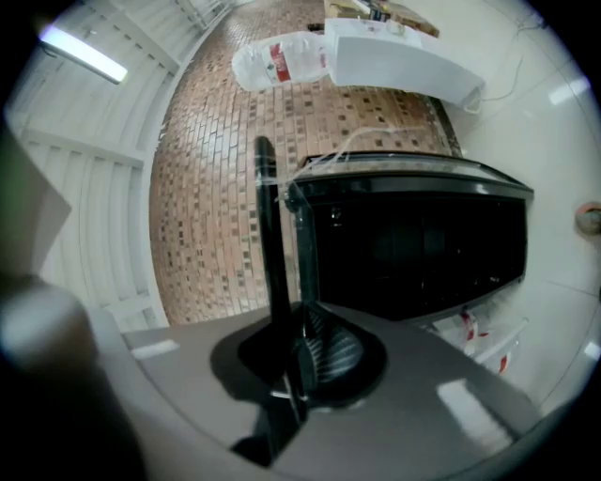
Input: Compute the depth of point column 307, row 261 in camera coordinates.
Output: 0.319m
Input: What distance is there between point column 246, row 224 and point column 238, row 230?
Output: 0.065m
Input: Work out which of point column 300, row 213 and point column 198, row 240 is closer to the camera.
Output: point column 300, row 213
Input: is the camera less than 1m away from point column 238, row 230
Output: yes
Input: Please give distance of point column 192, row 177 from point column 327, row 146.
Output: 0.894m
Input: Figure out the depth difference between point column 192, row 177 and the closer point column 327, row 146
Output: 0.122m
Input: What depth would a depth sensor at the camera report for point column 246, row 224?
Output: 0.734m
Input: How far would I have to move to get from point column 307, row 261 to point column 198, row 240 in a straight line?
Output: 0.824m
